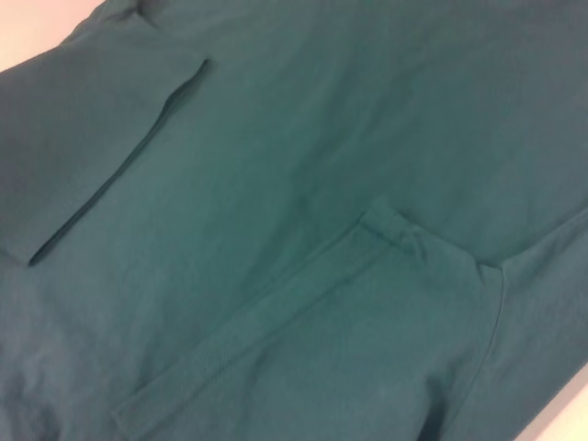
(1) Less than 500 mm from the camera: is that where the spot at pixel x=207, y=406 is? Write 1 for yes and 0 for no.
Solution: 1
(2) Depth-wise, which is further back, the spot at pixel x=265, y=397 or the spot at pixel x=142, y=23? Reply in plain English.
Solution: Ranking the spot at pixel x=265, y=397 and the spot at pixel x=142, y=23 by depth, the farther comes out as the spot at pixel x=142, y=23.
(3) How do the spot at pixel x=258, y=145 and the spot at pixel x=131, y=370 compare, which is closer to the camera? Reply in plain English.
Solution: The nearer to the camera, of the spot at pixel x=258, y=145 and the spot at pixel x=131, y=370, is the spot at pixel x=131, y=370.
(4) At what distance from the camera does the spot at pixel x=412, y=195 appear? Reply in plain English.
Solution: The camera sees the spot at pixel x=412, y=195 at a depth of 337 mm.
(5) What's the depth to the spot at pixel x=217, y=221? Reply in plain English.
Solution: The depth of the spot at pixel x=217, y=221 is 343 mm.
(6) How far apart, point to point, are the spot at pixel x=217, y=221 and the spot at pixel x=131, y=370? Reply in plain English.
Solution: The vector from the spot at pixel x=217, y=221 to the spot at pixel x=131, y=370 has a length of 99 mm.
